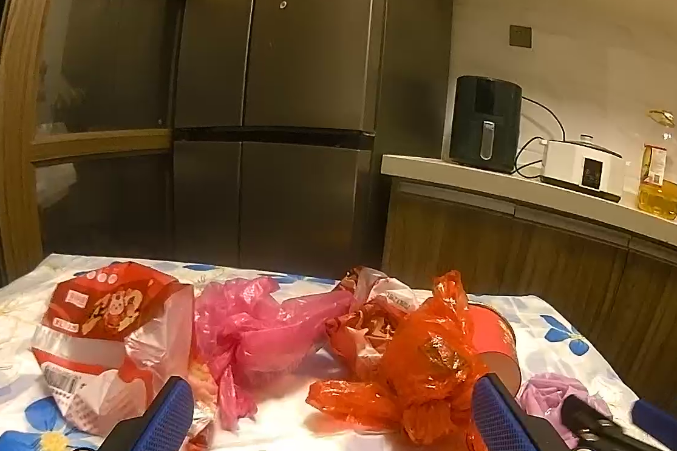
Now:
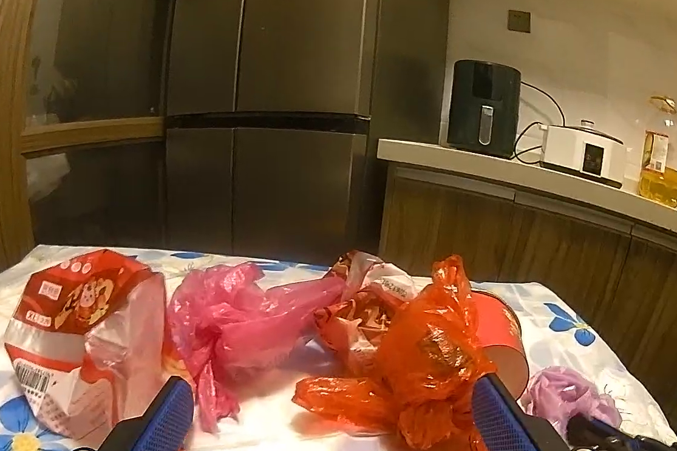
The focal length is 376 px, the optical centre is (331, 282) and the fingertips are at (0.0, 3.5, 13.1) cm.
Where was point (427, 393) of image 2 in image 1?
[428, 393]
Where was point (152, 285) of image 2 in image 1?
[183, 296]
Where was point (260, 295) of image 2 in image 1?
[276, 306]
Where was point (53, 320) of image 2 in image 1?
[80, 327]
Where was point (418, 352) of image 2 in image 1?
[420, 356]
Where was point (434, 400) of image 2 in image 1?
[434, 399]
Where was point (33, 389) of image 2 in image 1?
[61, 391]
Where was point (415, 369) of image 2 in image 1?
[416, 372]
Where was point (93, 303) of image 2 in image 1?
[122, 311]
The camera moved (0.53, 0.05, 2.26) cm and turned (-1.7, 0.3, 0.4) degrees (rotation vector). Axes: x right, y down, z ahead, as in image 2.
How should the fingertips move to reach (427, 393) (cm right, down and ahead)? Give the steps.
Same point in image 1: (428, 393)
Lens distortion: too large to triangulate
Estimated depth ≈ 16.9 cm
Right of the camera ≈ 4.6 cm
Down from the camera ≈ 5.3 cm
From the fingertips = (right, down, depth) - fingertips = (4.6, 5.3, 16.9) - (0.0, 3.5, 13.1) = (4.6, 1.8, 3.8) cm
Between the fingers? no
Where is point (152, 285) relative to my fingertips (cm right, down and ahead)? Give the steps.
Same point in image 1: (183, 296)
Lens distortion: too large to triangulate
Estimated depth ≈ 14.3 cm
Right of the camera ≈ -7.4 cm
Down from the camera ≈ 0.1 cm
From the fingertips = (right, down, depth) - fingertips = (-7.4, 0.1, 14.3) - (0.0, 3.5, 13.1) = (-7.4, -3.4, 1.2) cm
Between the fingers? no
